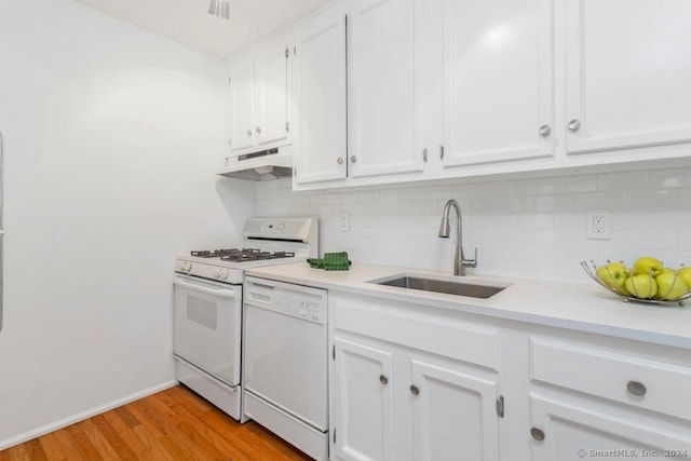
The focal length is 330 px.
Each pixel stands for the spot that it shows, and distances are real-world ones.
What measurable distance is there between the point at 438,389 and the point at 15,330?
6.94 feet

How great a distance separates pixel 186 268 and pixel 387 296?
1.53 meters

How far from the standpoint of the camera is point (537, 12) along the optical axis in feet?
4.05

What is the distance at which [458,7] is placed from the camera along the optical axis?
1414mm

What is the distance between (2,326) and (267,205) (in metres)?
1.68

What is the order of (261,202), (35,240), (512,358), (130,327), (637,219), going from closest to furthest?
1. (512,358)
2. (637,219)
3. (35,240)
4. (130,327)
5. (261,202)

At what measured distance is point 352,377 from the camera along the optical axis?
4.76 feet

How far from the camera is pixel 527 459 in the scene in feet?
3.37

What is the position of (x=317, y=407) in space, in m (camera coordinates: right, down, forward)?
(-0.13, 0.82, 1.55)

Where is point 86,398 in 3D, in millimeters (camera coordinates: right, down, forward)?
(-1527, 994, 1976)

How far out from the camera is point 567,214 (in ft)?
4.85

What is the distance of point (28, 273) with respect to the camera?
69.8 inches

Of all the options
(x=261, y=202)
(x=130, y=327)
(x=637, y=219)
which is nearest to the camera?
(x=637, y=219)

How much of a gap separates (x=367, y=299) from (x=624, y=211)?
3.62ft

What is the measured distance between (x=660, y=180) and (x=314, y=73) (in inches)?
66.7

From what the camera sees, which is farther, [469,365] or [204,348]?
[204,348]

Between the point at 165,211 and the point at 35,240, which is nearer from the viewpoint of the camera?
the point at 35,240

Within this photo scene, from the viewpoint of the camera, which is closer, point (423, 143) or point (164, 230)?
point (423, 143)

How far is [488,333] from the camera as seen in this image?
3.58 feet

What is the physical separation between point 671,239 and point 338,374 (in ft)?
4.65

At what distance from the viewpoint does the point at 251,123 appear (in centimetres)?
239

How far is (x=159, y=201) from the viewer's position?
2291 millimetres

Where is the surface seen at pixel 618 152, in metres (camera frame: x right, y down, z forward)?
(0.91, -0.26, 1.11)
